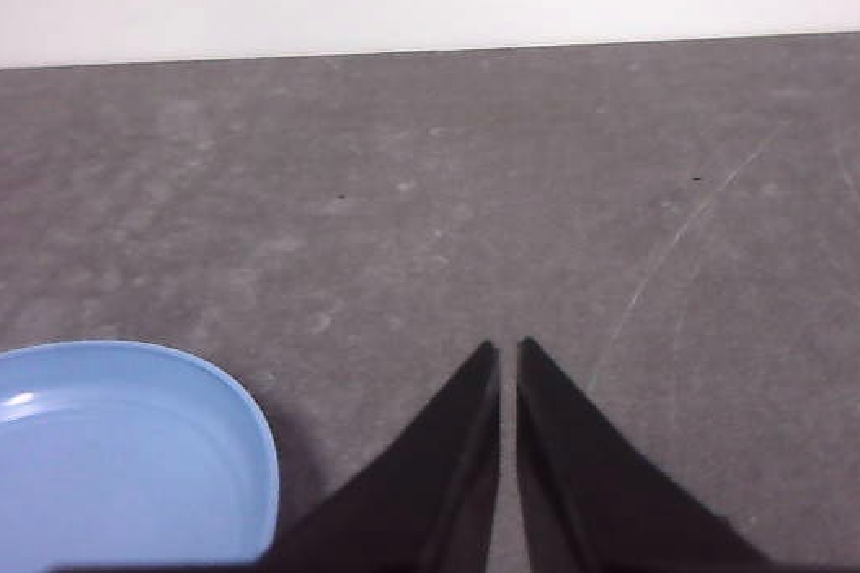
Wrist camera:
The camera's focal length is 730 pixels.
How far does the blue plate at column 110, row 454 sit from the gripper fingertips?
Answer:
0.236 m
